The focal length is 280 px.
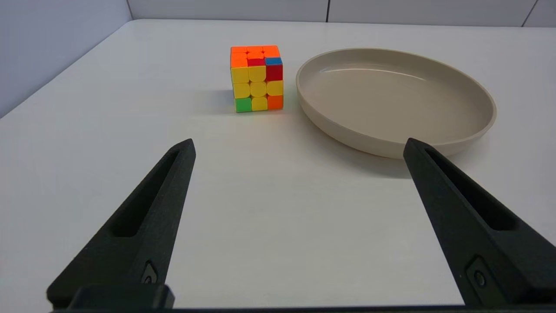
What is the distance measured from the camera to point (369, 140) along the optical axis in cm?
24.8

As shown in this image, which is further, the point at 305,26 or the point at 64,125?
the point at 305,26

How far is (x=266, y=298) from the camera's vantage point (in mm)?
171

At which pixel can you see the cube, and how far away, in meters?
(256, 78), 0.299 meters

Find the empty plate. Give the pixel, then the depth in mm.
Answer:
(395, 100), 340 mm

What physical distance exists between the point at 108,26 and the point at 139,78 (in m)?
0.204

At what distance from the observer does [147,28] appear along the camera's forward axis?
1.775ft

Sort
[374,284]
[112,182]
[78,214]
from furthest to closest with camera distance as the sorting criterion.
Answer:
[112,182] > [78,214] > [374,284]

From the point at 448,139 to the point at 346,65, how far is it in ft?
0.558

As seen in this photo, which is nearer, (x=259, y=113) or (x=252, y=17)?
(x=259, y=113)

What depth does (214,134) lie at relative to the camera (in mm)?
292

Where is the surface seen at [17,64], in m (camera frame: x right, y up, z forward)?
(-0.316, 0.114, 0.332)

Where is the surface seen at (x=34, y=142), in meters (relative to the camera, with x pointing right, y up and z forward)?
(-0.249, 0.018, 0.279)

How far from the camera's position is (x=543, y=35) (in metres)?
0.541

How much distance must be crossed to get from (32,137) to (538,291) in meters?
0.387

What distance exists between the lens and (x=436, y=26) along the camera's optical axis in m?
0.579

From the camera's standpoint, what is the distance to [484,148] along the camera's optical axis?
0.283 metres

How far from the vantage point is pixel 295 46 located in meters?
0.480

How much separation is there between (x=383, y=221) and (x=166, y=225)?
0.175 meters
